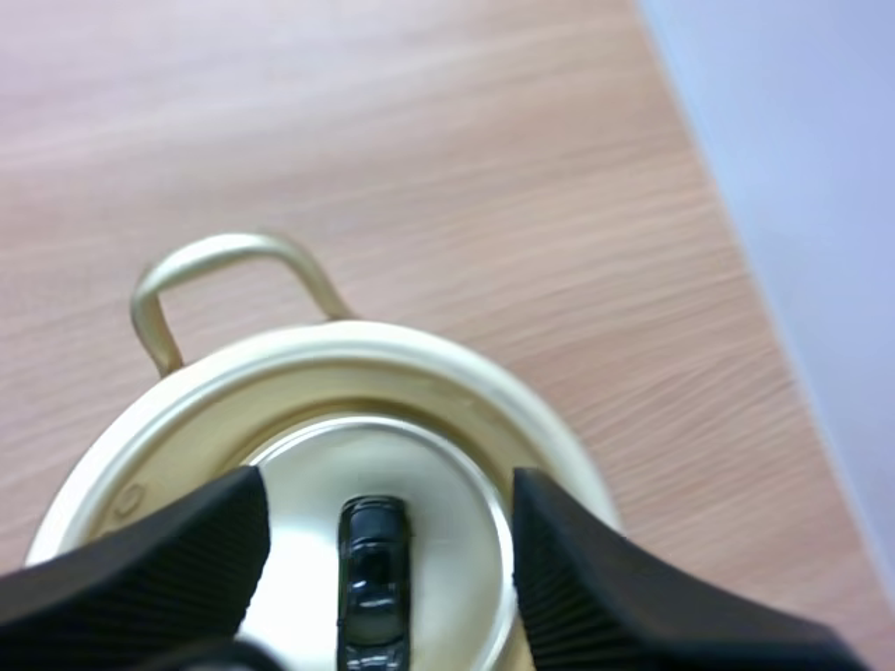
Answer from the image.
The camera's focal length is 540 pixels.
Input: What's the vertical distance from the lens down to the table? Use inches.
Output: 9.0 inches
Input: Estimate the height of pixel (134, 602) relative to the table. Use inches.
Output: 5.6 inches
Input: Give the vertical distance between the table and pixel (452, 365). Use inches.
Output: 2.7 inches
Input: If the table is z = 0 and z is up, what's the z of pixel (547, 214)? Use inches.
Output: 0.0 inches
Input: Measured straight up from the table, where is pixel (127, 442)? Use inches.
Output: 2.7 inches
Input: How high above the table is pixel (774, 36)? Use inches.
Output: 2.5 inches
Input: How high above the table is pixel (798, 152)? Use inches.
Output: 2.0 inches
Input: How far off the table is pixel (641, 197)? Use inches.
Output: 0.0 inches
